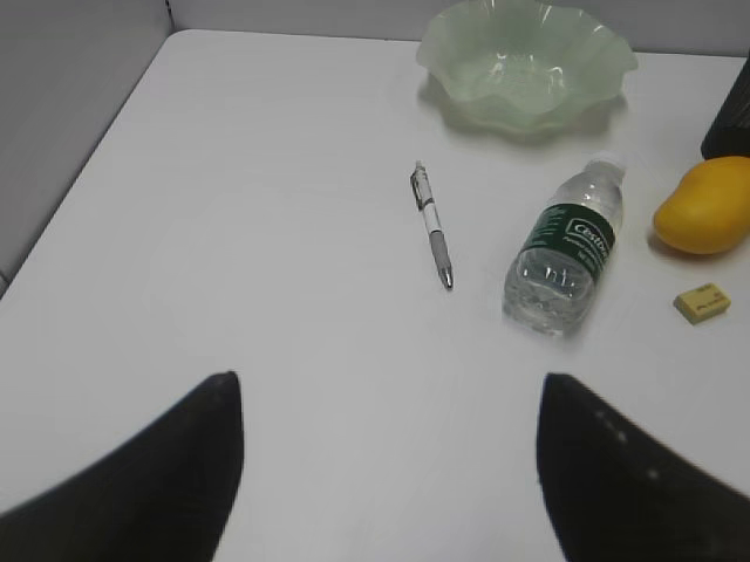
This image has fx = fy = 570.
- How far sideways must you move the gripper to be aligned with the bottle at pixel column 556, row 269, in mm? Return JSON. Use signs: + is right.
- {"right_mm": 117}
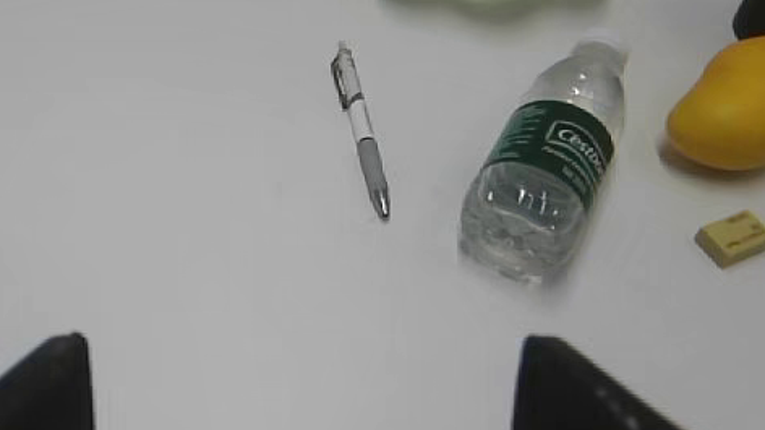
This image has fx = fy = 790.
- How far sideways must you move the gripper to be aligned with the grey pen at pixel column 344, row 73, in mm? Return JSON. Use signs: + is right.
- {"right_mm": 34}
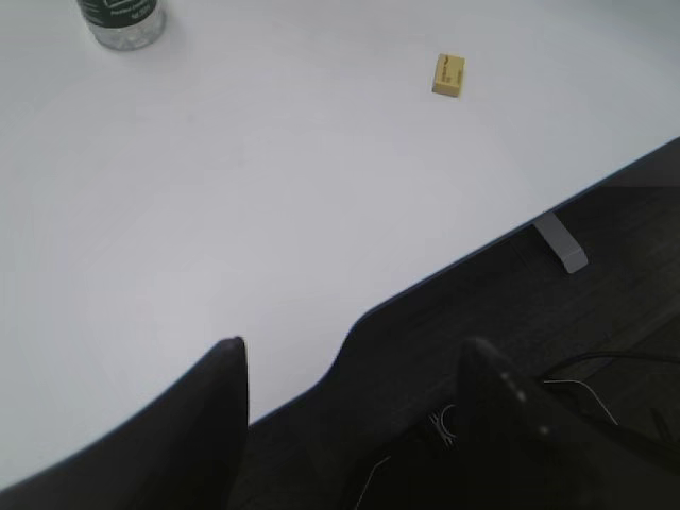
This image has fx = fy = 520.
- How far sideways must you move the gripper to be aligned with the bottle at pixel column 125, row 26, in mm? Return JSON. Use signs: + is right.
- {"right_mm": -165}
